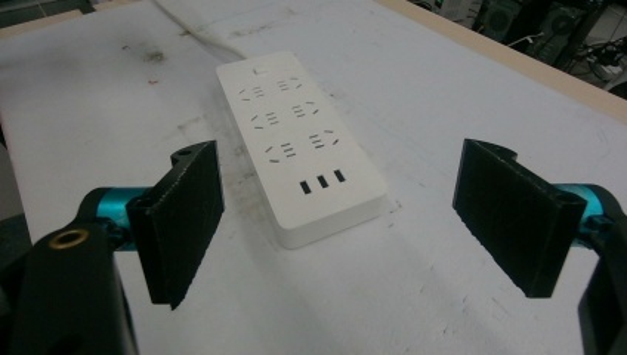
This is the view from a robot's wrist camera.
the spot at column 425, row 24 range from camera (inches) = 19
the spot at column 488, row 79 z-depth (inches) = 15
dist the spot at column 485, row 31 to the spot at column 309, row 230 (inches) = 61
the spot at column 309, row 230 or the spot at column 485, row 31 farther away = spot at column 485, row 31
